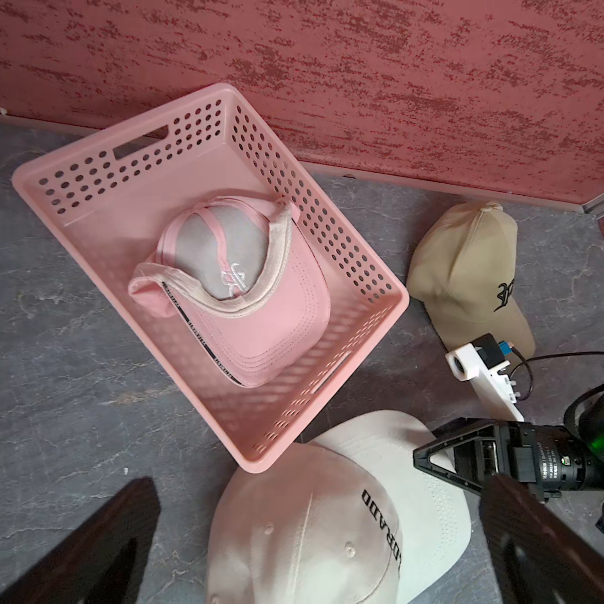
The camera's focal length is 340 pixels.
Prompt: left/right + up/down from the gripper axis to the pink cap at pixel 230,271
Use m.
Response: 0.108 metres to the left, 0.071 metres down

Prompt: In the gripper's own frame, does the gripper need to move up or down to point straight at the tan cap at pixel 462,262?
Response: down

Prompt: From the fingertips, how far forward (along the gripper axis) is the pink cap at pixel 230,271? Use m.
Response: 0.324 metres

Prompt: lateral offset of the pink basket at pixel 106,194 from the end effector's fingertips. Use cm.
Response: 24.4 centimetres to the left

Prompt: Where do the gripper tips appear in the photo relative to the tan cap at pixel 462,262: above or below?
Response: below

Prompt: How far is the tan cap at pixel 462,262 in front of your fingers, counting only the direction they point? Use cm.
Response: 36.5 centimetres

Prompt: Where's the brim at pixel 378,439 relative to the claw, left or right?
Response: right

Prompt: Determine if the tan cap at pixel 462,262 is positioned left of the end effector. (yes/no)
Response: no

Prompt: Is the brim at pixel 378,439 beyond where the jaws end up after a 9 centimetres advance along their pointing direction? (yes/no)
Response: yes

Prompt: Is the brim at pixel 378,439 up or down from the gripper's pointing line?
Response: down

